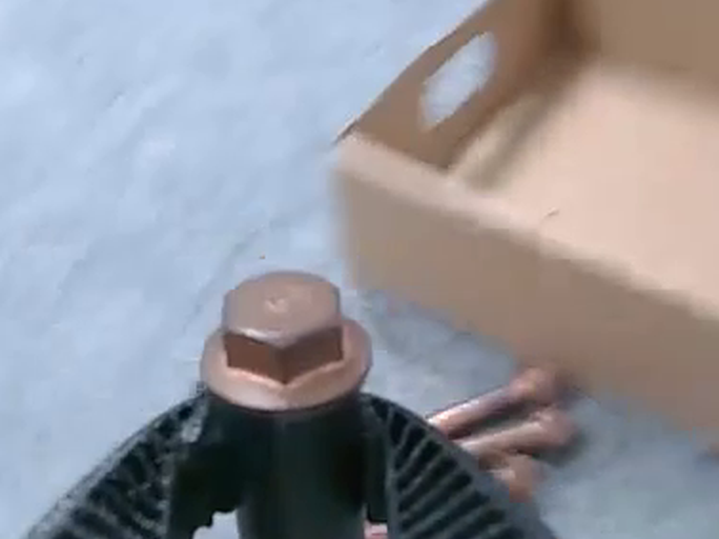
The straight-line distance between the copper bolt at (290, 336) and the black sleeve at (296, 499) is 2.6cm.
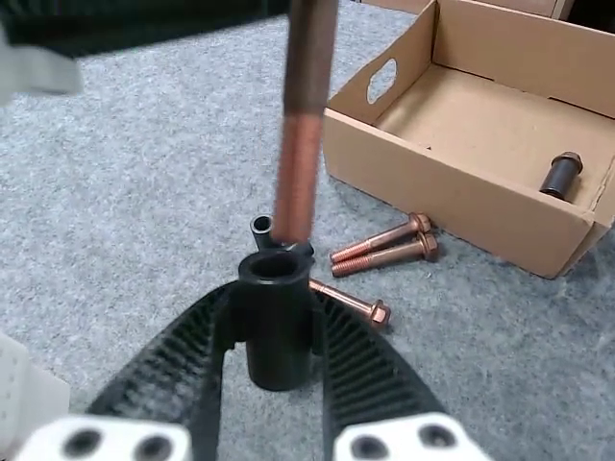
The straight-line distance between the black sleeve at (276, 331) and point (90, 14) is 8.8cm.
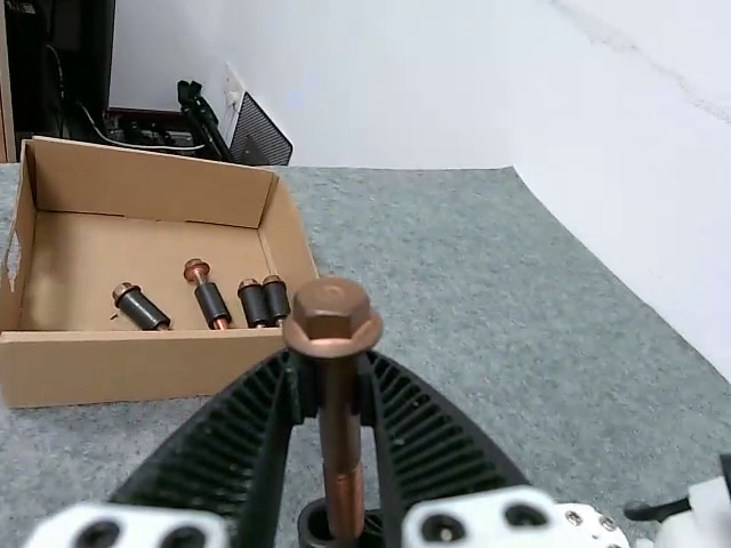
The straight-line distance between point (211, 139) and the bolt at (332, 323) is 140.0cm.
